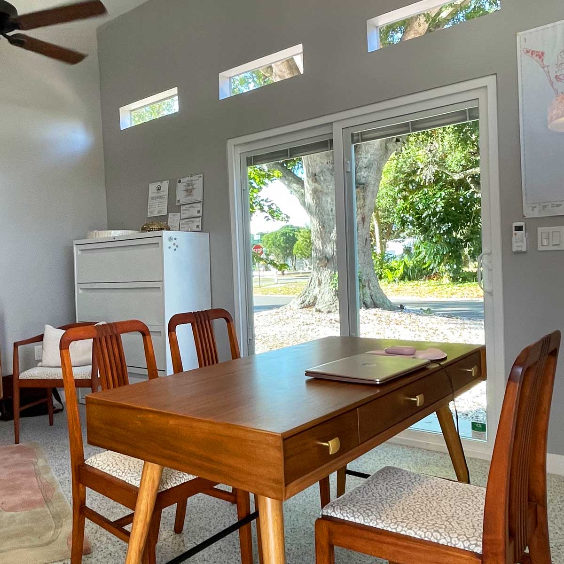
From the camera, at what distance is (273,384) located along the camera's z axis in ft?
5.01

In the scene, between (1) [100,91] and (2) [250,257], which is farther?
(1) [100,91]

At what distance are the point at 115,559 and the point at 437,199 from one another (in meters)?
2.43

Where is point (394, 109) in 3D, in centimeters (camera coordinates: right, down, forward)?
(67, -102, 319)

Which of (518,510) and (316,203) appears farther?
(316,203)

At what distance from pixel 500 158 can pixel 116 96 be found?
3.46m

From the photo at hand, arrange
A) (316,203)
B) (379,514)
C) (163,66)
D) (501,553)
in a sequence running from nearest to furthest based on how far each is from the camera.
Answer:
(501,553)
(379,514)
(316,203)
(163,66)

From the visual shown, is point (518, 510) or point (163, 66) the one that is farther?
point (163, 66)

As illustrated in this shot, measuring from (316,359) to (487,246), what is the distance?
1507 mm

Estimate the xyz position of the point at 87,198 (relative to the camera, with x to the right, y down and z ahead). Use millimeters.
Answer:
(-1752, -755, 4840)

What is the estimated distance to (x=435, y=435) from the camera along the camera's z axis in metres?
3.14

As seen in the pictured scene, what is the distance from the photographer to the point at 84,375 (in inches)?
137

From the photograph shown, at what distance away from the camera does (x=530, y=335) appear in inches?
110

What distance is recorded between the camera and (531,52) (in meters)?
2.68

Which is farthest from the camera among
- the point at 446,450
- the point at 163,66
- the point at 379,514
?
the point at 163,66

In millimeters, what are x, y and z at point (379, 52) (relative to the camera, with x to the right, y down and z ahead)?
(577, -1358, 3184)

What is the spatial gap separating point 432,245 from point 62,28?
3.79 metres

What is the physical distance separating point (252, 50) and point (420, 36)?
1.26 m

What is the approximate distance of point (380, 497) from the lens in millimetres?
1387

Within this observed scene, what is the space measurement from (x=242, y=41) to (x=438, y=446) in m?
3.02

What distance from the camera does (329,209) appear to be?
358 cm

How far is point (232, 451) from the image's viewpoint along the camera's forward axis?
112cm

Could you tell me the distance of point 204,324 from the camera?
7.61ft
